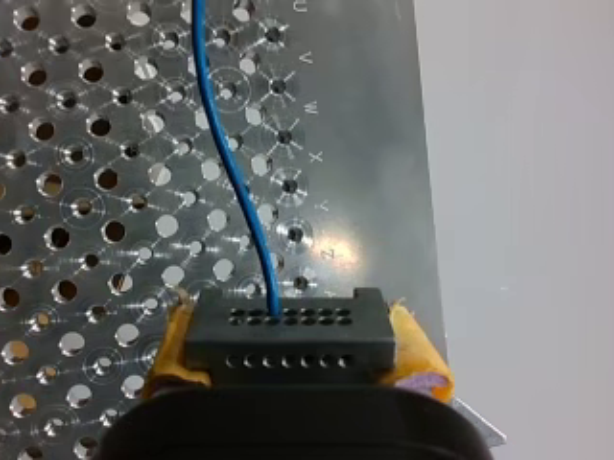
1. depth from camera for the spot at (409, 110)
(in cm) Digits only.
24.8
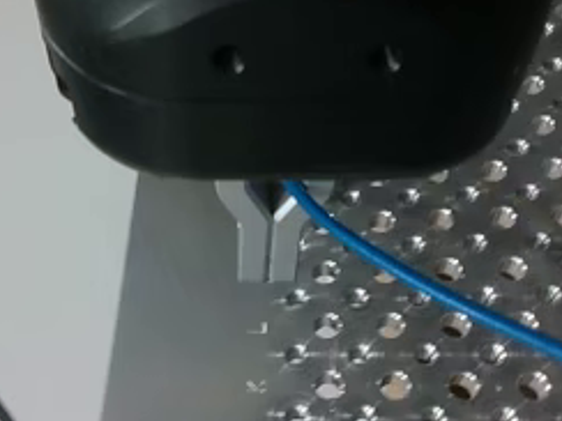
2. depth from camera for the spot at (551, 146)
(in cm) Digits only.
26.6
